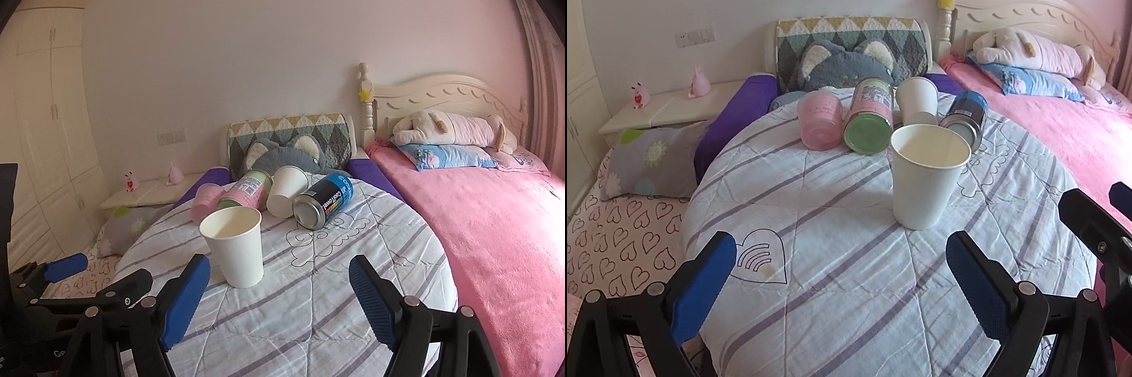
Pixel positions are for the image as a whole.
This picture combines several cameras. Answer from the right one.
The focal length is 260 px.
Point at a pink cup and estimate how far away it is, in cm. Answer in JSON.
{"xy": [821, 121], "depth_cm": 33.2}
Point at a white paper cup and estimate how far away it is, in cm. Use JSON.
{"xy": [922, 177], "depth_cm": 20.0}
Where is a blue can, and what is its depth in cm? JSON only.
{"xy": [965, 117], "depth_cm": 31.4}
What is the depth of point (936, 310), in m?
0.174
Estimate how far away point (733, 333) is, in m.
0.159
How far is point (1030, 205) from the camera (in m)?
0.252
